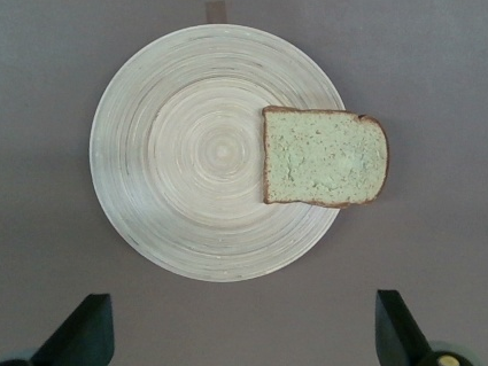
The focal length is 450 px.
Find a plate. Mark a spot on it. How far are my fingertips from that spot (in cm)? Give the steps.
Where the fingertips would meet: at (246, 300), depth: about 16.4 cm
Plate: at (177, 124), depth: about 53.6 cm
Forward = object depth - fingertip depth = 53.6 - 16.4 = 37.2 cm
Right of the fingertips: about -10.7 cm
Down from the fingertips: about -7.2 cm
Total distance = sqrt(forward^2 + right^2 + down^2) = sqrt(37.2^2 + (-10.7)^2 + (-7.2)^2) = 39.4 cm
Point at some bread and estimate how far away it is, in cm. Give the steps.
Pixel: (325, 161)
Opposite edges: (266, 154), (387, 162)
Apparent size = sqrt((387 - 266)^2 + (162 - 154)^2) = 121 px
Actual size: about 13.9 cm
Distance = focal length * actual size / apparent size = 450 * 13.9 / 121 = 51.7 cm
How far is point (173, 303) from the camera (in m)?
0.570
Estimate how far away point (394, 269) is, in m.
0.578
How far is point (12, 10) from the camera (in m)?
0.520
